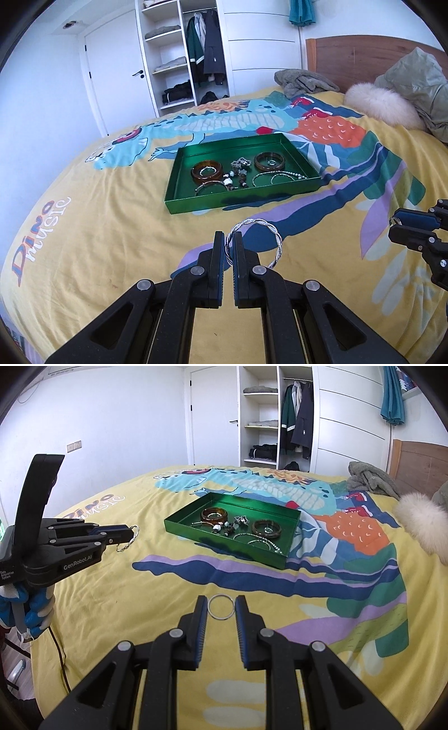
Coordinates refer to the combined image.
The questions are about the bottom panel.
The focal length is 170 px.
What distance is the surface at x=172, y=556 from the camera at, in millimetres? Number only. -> 347
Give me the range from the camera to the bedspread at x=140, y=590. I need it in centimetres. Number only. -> 28.1
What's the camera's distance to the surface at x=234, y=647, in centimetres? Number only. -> 19.8
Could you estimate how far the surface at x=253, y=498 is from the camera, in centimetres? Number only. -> 56.6
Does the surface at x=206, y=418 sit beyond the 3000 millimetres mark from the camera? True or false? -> false
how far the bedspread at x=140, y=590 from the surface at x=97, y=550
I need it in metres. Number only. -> 0.166
